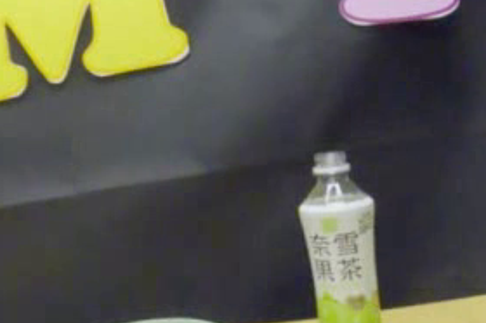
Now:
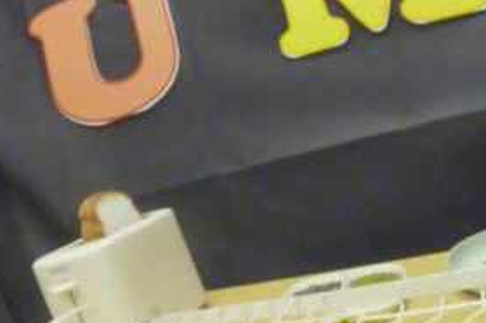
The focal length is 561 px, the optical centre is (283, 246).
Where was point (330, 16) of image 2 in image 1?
[11, 63]
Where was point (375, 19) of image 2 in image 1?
[55, 69]
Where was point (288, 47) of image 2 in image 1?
out of view
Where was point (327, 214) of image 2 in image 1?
out of view
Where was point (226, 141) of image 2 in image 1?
out of view
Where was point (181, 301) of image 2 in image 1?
out of view
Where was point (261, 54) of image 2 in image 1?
out of view
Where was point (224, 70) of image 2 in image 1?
out of view
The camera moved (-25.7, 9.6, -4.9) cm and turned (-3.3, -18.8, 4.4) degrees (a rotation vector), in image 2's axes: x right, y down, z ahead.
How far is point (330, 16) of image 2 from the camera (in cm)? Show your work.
Match in image 1: (11, 63)
Lens distortion: too large to triangulate
Estimated depth ≈ 82.2 cm
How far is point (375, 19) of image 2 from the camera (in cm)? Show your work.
Match in image 1: (55, 69)
Lens distortion: too large to triangulate
Estimated depth ≈ 80.4 cm
